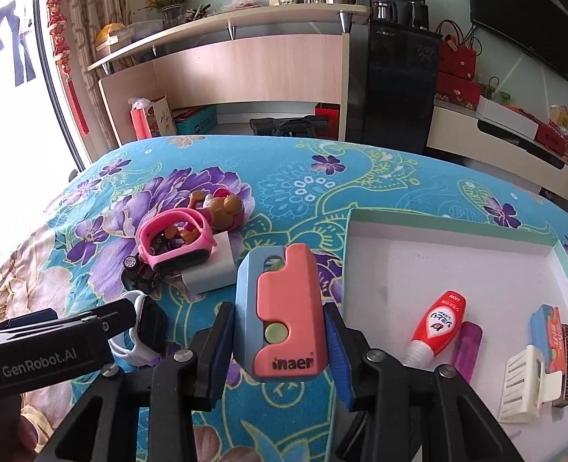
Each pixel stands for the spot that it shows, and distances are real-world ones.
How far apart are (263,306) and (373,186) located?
0.213 m

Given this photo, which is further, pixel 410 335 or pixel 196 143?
pixel 196 143

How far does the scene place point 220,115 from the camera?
5.261ft

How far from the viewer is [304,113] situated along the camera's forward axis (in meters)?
1.444

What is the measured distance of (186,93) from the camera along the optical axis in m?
1.345

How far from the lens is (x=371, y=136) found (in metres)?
1.122

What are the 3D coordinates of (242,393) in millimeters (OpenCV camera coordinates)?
(-25, 101, 130)

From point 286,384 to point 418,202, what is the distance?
0.744ft

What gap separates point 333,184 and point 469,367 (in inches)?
8.89

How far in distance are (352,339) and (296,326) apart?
2.7 cm

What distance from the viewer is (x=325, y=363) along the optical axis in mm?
95

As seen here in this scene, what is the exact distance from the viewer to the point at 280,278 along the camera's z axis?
11.9 cm

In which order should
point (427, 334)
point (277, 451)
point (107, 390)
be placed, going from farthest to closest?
point (427, 334)
point (277, 451)
point (107, 390)

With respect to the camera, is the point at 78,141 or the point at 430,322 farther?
the point at 78,141

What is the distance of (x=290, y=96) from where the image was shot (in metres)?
1.254

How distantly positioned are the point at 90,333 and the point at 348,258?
18.9 centimetres

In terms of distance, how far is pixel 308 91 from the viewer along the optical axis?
1210 millimetres

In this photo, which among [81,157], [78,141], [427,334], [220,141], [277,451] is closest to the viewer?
[277,451]

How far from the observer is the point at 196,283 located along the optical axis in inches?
7.00

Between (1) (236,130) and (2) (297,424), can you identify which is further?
(1) (236,130)

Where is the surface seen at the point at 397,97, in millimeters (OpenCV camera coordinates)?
(524, -618, 947)

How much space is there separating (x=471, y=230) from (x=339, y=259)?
0.139 m

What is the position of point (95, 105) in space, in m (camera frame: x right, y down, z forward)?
(-1.066, -0.745, 0.988)
